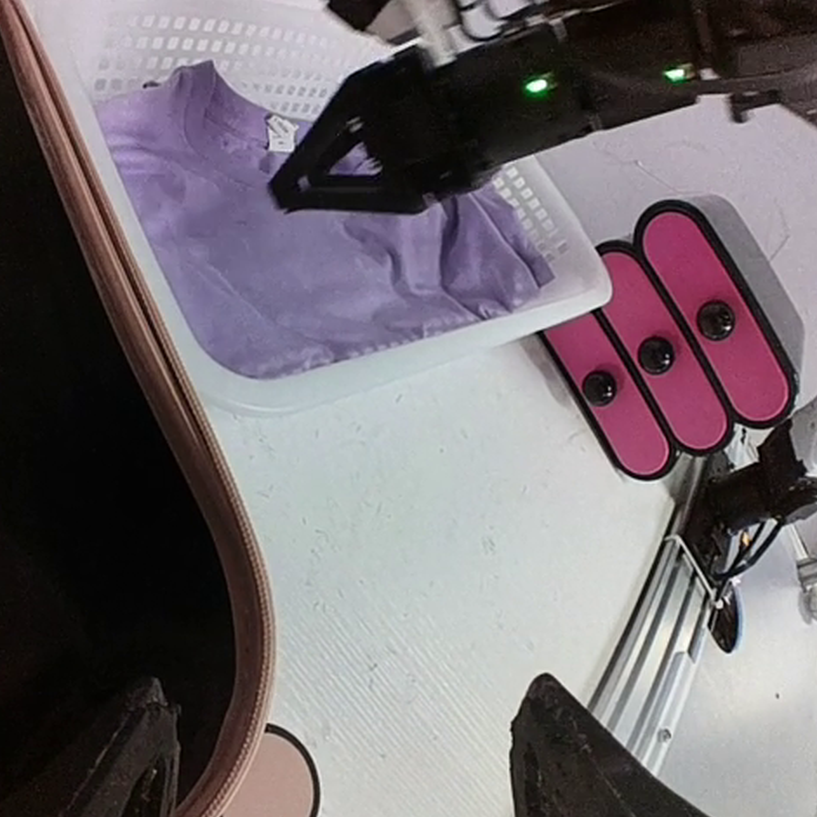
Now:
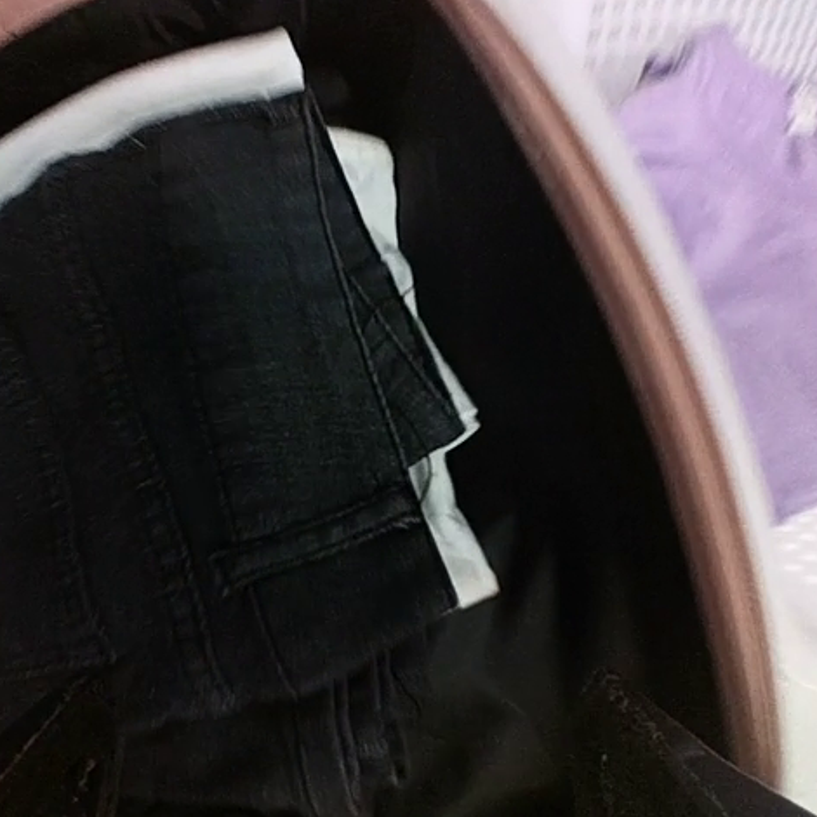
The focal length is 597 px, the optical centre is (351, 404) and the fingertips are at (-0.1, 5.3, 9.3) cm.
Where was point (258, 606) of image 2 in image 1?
out of view
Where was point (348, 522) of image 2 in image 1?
out of view
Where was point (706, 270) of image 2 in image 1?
[170, 221]
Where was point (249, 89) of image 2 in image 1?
out of view
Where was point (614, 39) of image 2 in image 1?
[120, 64]
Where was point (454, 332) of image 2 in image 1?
out of view
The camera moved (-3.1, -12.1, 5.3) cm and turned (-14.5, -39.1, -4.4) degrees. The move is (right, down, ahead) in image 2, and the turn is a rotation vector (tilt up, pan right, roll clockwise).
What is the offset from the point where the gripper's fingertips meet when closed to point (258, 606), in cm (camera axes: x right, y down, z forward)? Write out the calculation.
Match in image 1: out of view, so can't triangulate
Depth ≈ 16.0 cm
Right of the camera ≈ -2.6 cm
Down from the camera ≈ 5.7 cm
From the fingertips = (right, down, depth) - fingertips = (-2.6, 5.7, 16.0) - (-0.1, 5.3, 9.3) = (-2.5, 0.4, 6.7) cm
Would the fingertips close on that exact spot? no
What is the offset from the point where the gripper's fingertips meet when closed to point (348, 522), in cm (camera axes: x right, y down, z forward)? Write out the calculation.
Match in image 1: out of view, so can't triangulate
Depth ≈ 16.2 cm
Right of the camera = (x - centre x) × depth / focal length = (348 - 351) × 16.2 / 597 = -0.1 cm
Down from the camera = (y - centre y) × depth / focal length = (522 - 404) × 16.2 / 597 = 3.2 cm
From the fingertips = (right, down, depth) - fingertips = (-0.1, 3.2, 16.2) - (-0.1, 5.3, 9.3) = (0.0, -2.1, 6.9) cm
Would the fingertips close on that exact spot? no
